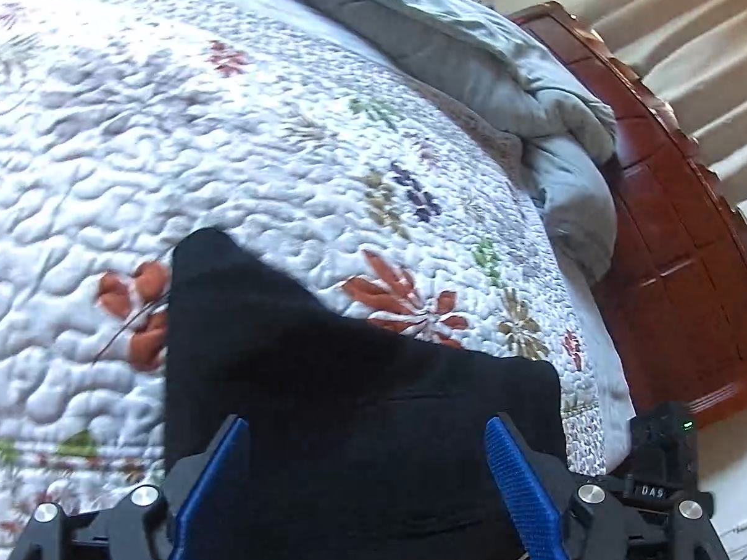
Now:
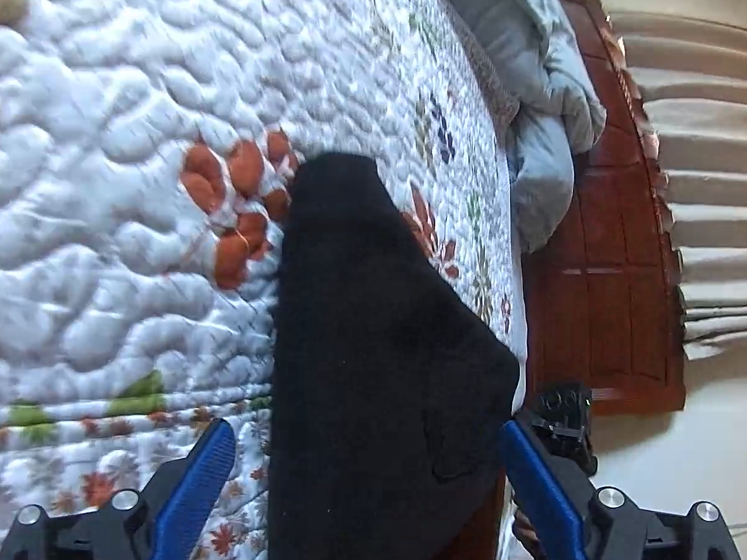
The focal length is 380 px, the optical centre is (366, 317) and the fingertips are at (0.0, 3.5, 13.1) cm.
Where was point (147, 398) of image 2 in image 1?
[85, 447]
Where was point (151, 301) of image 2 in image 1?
[82, 381]
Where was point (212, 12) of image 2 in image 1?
[111, 179]
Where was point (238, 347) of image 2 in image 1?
[160, 415]
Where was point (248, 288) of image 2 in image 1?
[163, 368]
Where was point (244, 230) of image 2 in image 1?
[155, 326]
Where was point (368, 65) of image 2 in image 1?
[285, 163]
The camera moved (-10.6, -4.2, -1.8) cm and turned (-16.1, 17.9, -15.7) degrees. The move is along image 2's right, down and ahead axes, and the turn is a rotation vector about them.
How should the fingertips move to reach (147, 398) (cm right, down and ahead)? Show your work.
Match in image 1: (85, 447)
Lens distortion: too large to triangulate
Estimated depth ≈ 11.2 cm
Right of the camera ≈ -7.5 cm
Down from the camera ≈ 2.8 cm
From the fingertips = (right, down, depth) − fingertips = (-7.5, 2.8, 11.2) − (0.0, 3.5, 13.1) = (-7.5, -0.7, -1.9) cm
If I closed now, would that point be between the fingertips? no
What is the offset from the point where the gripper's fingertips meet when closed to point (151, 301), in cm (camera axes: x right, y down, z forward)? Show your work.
Match in image 1: (82, 381)
Lens distortion: too large to triangulate
Estimated depth ≈ 11.3 cm
Right of the camera ≈ -7.2 cm
Down from the camera ≈ -0.5 cm
From the fingertips = (right, down, depth) − fingertips = (-7.2, -0.5, 11.3) − (0.0, 3.5, 13.1) = (-7.2, -4.0, -1.8) cm
If I closed now, would that point be between the fingertips? no
